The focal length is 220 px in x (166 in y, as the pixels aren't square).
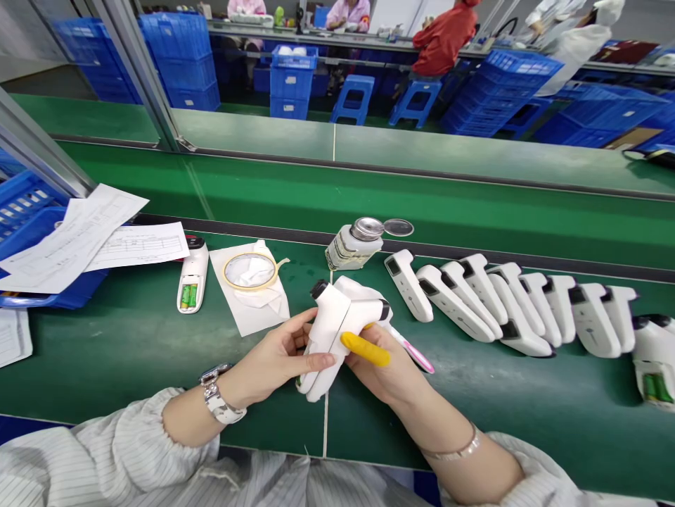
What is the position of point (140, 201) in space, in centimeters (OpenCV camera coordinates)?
(-31.1, -11.1, 28.7)

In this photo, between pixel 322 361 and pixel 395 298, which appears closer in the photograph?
pixel 322 361

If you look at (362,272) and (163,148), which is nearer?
(362,272)

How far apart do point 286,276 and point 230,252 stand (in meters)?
0.111

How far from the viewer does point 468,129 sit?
266.0 cm

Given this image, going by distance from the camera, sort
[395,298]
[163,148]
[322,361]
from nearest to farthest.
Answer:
[322,361] → [395,298] → [163,148]

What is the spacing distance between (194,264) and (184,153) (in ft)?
1.639

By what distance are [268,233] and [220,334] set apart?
229mm

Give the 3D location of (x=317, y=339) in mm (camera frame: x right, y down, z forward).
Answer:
(-22, 118, 228)

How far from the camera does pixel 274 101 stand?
2.150 m

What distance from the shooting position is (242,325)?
28.4cm

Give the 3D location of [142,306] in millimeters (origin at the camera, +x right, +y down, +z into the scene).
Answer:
(-289, 105, 268)

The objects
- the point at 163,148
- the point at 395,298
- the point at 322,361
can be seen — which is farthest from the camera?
the point at 163,148

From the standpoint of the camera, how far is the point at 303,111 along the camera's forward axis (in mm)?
2297

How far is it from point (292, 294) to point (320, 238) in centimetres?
14.0

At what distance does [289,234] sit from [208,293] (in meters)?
0.192

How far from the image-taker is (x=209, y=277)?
1.046ft

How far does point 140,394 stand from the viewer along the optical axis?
0.205 metres

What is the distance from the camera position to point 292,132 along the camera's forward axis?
71.3 cm

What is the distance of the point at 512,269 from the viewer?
44.2cm

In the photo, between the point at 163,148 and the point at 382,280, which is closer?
the point at 382,280

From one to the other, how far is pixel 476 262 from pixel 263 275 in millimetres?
353

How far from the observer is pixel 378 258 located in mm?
421
